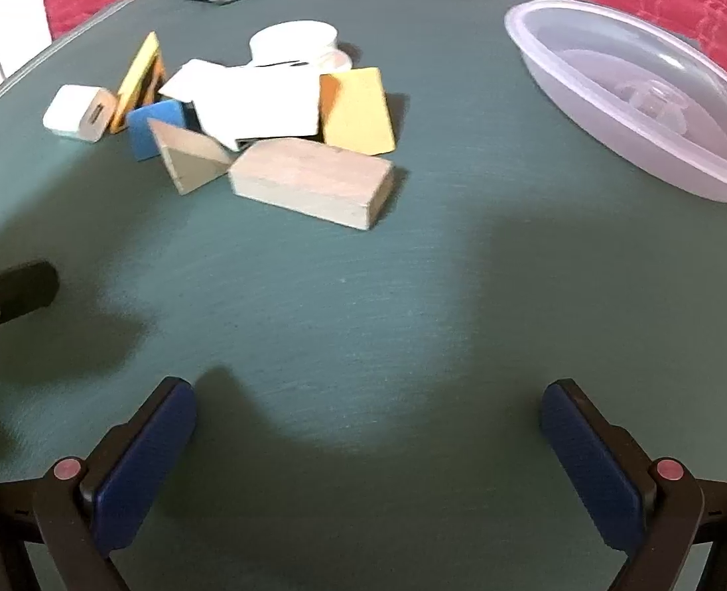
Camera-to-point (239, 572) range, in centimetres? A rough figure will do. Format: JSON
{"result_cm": 9}
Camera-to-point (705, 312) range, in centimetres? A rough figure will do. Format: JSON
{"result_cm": 13}
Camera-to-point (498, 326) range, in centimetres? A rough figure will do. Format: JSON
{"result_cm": 13}
